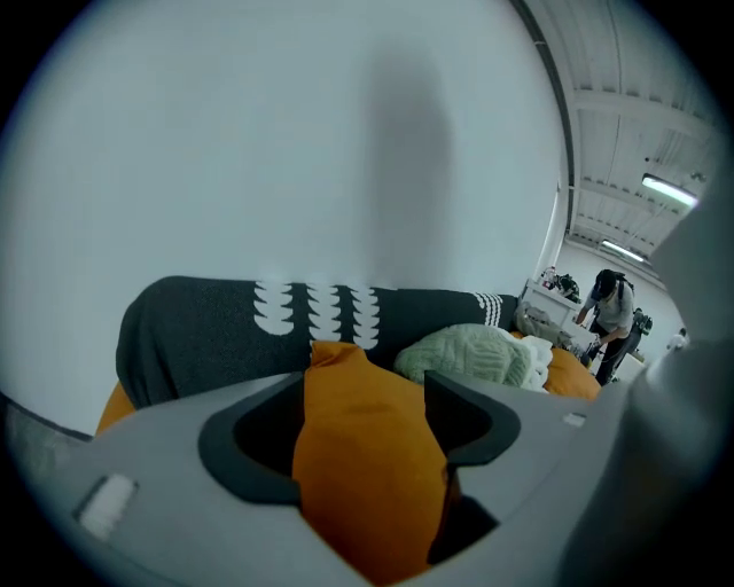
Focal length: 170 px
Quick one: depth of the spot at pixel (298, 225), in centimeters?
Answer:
21.8 centimeters
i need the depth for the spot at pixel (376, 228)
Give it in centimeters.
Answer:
28.2 centimeters
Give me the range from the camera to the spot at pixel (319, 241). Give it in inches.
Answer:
9.5 inches
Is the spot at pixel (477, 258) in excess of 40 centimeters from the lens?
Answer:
yes
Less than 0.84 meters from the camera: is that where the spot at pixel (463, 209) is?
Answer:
yes
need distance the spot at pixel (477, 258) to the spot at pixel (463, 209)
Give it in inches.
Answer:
7.8 inches
